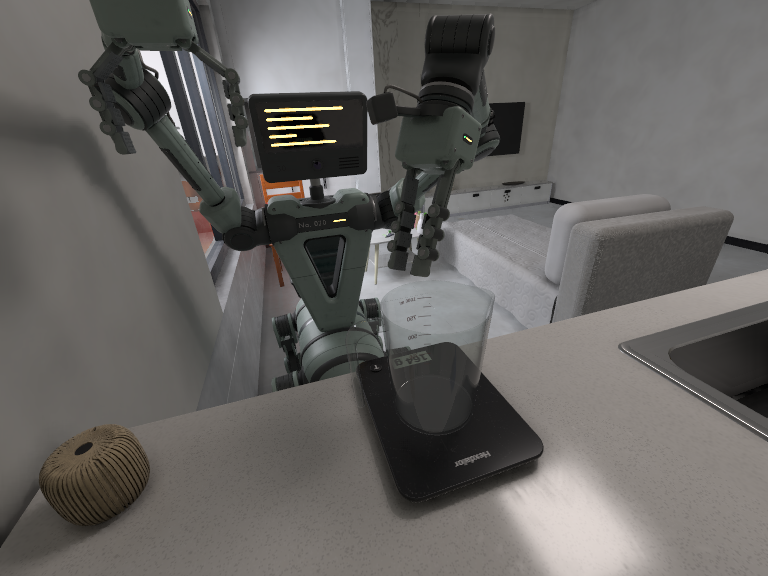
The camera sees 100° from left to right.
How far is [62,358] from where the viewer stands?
0.44 m

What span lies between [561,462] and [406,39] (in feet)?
16.09

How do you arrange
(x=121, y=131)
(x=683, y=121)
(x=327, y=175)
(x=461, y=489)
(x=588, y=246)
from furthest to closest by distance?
1. (x=683, y=121)
2. (x=588, y=246)
3. (x=327, y=175)
4. (x=121, y=131)
5. (x=461, y=489)

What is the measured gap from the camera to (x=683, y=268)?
1.71 meters

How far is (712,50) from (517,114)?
2.04 metres

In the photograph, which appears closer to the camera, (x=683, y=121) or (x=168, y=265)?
(x=168, y=265)

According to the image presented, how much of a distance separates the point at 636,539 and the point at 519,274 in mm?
1970

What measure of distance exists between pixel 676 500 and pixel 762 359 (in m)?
0.54

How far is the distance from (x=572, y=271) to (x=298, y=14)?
352.5 cm

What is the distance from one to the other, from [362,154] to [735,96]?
4.37 m

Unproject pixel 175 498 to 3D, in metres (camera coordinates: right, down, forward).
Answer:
(-0.219, 0.221, 0.338)

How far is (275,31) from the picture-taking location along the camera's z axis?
317.7cm

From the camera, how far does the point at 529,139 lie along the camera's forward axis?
16.560ft

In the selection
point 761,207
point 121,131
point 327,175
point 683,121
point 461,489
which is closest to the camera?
point 461,489

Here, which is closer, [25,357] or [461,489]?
[461,489]

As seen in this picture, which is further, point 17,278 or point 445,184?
point 17,278

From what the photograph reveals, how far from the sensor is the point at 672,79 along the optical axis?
11.583 feet

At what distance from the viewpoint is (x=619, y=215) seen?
1.68m

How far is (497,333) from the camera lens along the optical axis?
6.986 ft

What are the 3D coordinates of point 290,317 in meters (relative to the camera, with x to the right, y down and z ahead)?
(-0.376, 0.119, 1.294)

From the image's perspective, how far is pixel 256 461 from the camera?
1.219ft

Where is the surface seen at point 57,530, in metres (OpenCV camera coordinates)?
(-0.320, 0.238, 0.316)

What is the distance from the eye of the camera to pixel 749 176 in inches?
121.57
